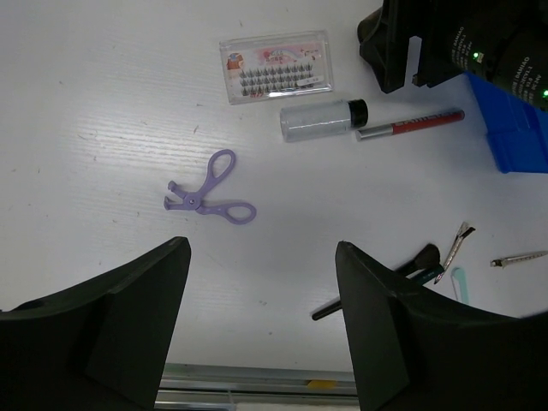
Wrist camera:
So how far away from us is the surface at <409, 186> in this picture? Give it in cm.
40.5

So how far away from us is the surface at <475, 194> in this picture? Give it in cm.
41.9

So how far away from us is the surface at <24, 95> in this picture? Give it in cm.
33.6

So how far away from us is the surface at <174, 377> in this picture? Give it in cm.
40.4

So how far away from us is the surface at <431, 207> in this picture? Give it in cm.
41.3

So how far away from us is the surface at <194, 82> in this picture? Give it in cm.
35.7

